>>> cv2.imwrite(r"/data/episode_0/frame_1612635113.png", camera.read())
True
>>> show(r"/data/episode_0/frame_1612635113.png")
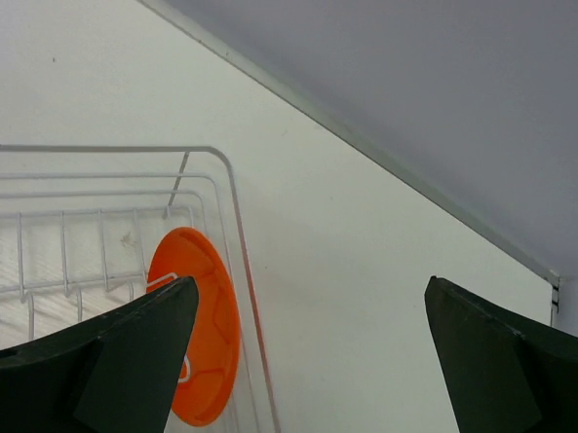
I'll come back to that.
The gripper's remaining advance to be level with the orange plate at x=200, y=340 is 3.7 centimeters.
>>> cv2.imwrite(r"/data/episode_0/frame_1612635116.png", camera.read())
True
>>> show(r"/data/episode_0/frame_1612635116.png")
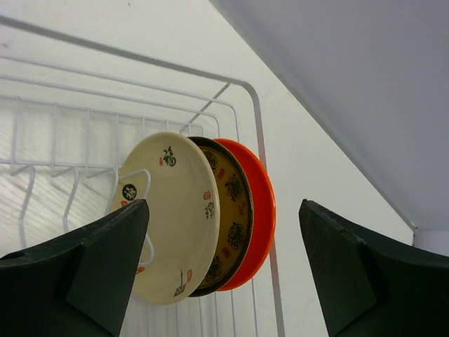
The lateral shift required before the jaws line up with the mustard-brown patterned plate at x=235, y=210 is 1.1 centimeters right.
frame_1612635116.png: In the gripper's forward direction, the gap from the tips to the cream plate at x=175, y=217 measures 4.4 centimeters.
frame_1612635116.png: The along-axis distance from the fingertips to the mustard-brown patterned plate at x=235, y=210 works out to 5.0 centimeters.
